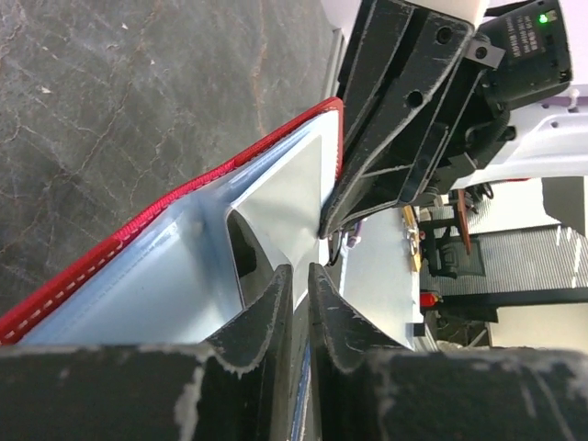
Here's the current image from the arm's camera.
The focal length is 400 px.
Question: Quick one: the surface at <287, 322> nearer the lens than the surface at <480, 288>? Write 1 for yes and 0 for no.
Answer: 1

Question: What's the depth of the surface at <545, 269> in this frame?
Answer: Its depth is about 4026 millimetres.

Question: If I'm looking through this camera, how far away is the surface at <51, 323>?
Answer: Looks like 86 millimetres.

Question: I need the actual distance from the surface at <193, 155> to the surface at <162, 359>, not the on-screen one.
Answer: Just about 247 millimetres.

Question: Need depth of the surface at <193, 155> from the camera.
Answer: Looks like 267 millimetres.

Question: Where along the depth axis is the surface at <162, 359>, counting from the camera?
Answer: Somewhere near 33 millimetres.

